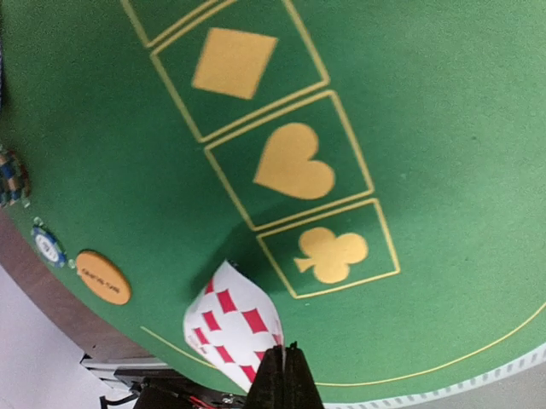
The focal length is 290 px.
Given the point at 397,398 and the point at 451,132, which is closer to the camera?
the point at 451,132

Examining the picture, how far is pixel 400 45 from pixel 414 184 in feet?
0.170

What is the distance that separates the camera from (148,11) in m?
0.083

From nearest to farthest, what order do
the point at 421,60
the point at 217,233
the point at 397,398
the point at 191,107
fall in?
1. the point at 421,60
2. the point at 191,107
3. the point at 217,233
4. the point at 397,398

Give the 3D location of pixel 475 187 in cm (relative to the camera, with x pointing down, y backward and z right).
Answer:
(-1.0, -9.7, 7.8)

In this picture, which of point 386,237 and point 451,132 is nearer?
point 451,132

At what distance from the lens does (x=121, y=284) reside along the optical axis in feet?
0.554

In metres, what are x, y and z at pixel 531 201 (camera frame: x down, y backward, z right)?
(-0.005, -0.093, 0.110)

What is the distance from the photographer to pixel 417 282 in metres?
0.126

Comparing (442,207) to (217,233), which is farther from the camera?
(217,233)

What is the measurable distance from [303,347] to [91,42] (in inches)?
7.96

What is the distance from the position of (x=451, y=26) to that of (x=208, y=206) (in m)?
0.120

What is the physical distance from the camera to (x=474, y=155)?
0.297 feet

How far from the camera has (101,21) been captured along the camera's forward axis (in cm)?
8.6

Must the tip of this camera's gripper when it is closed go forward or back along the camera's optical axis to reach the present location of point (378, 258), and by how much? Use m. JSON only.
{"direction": "forward", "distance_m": 0.030}

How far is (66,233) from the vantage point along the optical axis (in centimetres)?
16.1

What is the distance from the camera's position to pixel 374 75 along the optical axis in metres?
0.085

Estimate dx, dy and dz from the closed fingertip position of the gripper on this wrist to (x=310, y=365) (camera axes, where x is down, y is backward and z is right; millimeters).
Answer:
(53, -85, 20)

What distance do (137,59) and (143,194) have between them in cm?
6.4

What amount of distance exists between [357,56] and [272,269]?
3.98 inches

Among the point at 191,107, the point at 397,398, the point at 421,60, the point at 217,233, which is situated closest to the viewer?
the point at 421,60

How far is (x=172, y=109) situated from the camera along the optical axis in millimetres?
104

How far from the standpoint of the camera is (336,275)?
0.132 metres

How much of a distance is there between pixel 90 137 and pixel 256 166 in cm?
8.8

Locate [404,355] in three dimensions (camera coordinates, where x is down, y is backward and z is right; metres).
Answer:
(0.091, -0.157, 0.079)

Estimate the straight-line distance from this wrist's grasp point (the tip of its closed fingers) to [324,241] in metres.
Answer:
0.053

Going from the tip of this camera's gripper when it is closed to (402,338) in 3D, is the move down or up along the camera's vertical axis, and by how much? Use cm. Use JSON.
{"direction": "down", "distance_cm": 2.2}
